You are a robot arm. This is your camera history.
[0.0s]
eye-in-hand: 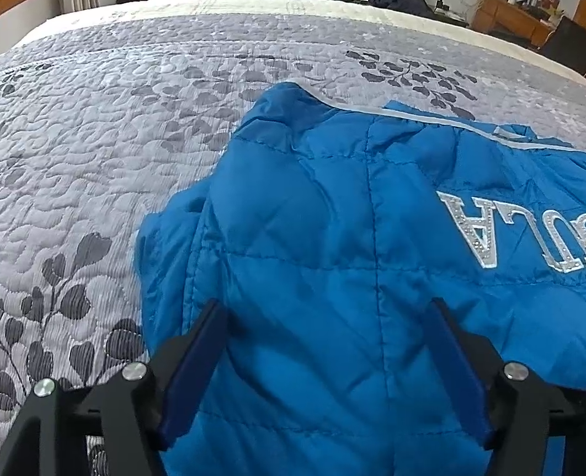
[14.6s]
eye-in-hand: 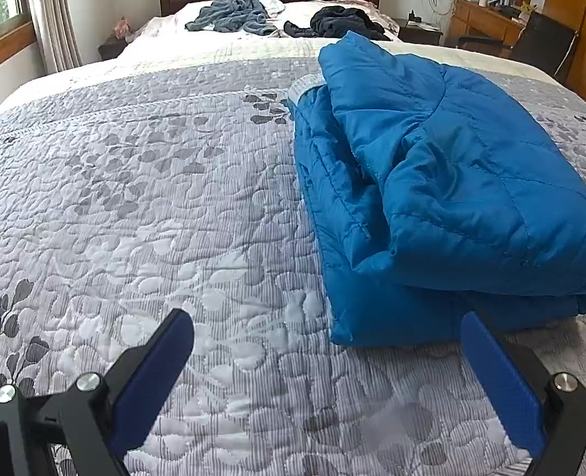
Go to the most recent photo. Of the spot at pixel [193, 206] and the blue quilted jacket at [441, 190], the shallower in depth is the blue quilted jacket at [441, 190].
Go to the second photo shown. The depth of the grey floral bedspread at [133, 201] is thirty centimetres.
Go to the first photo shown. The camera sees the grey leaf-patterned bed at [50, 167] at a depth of twenty-two centimetres.
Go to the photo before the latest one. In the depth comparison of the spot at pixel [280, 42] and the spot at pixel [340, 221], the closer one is the spot at pixel [340, 221].
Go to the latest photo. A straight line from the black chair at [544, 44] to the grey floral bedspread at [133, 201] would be two hundred six centimetres long.
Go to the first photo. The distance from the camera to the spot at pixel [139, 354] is fifteen centimetres.
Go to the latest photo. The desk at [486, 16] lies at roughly one hundred seventy-nine centimetres from the camera.
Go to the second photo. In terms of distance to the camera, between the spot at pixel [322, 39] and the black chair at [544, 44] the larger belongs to the black chair at [544, 44].
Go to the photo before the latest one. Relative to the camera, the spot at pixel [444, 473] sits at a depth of nine centimetres.
